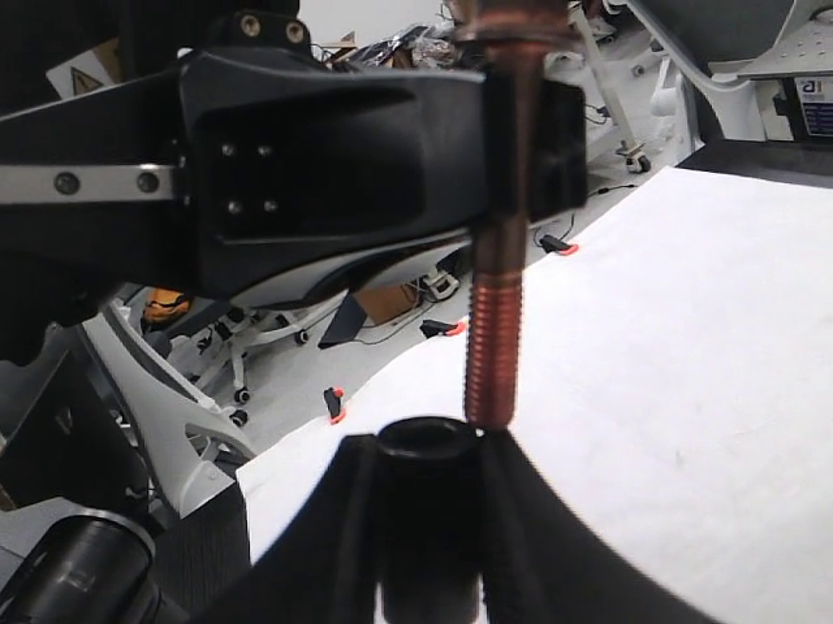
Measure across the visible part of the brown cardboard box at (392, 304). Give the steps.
Actual size ≈ 22.1 cm
Endpoints: (363, 308), (416, 301)
Size in the image = sqrt((416 - 363)^2 + (308 - 301)^2) = 53 px
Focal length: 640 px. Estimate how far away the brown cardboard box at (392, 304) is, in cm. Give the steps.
Depth = focal length * actual size / size in the image = 640 * 22.1 / 53 = 266.9 cm
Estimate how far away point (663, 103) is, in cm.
144.0
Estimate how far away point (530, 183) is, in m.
0.11
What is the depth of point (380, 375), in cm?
70.7
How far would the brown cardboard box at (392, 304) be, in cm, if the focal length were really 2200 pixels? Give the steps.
Depth = focal length * actual size / size in the image = 2200 * 22.1 / 53 = 917.4 cm
